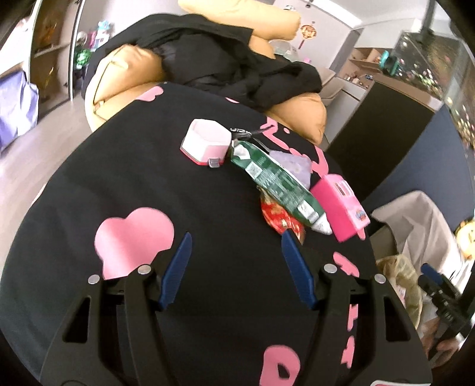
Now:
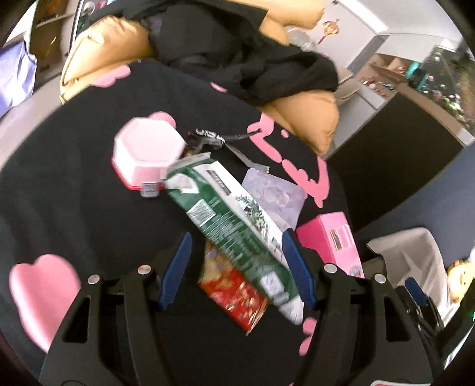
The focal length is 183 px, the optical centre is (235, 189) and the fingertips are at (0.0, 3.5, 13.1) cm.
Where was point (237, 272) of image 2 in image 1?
[281, 206]
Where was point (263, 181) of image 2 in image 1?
[281, 158]
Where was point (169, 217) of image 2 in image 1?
[229, 179]
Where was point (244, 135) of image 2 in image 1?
[261, 131]
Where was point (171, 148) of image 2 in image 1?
[225, 135]
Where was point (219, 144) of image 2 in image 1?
[248, 136]
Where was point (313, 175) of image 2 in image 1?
[314, 158]
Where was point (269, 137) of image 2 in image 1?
[276, 133]
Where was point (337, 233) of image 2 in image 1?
[340, 186]
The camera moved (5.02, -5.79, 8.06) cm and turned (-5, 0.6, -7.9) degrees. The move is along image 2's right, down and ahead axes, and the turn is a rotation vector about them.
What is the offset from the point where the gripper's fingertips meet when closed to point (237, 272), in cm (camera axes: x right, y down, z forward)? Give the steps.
In image 1: (281, 206)
Lens distortion: too large to triangulate
Depth ≈ 13.6 cm
Right of the camera ≈ 0.1 cm
Down from the camera ≈ 6.6 cm
Offset = (right, down, depth) − fingertips = (0.1, 6.6, 13.6) − (0.0, 3.5, 13.1) = (0.1, 3.1, 0.5) cm
Between the fingers? no
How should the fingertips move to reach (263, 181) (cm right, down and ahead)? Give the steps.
In image 1: (281, 158)
Lens distortion: small
Corrected for the turn = (281, 158) rotated by (5, -0.6, 7.9) degrees = (285, 148)
Disparity in y = 148 − 181 = -33 px
Pixels from centre = 148 − 189 = -41 px
Depth = (focal length × move down − pixels from centre × move ahead) ÷ disparity = (183 × (-5.79) − (-41) × 8.06) ÷ (-33) = (-1059.57 − (-330.46)) ÷ (-33) = -729.11 ÷ (-33) = 22.1 cm
Right of the camera = (x − centre x) × depth ÷ focal length = (263 − 235) × 22.1 ÷ 183 = 3.4 cm
Down from the camera = (y − centre y) × depth ÷ focal length = (181 − 189) × 22.1 ÷ 183 = -1.0 cm
Offset = (right, down, depth) − fingertips = (3.4, -1.0, 22.1) − (0.0, 3.5, 13.1) = (3.4, -4.5, 9.0) cm
Between the fingers? no
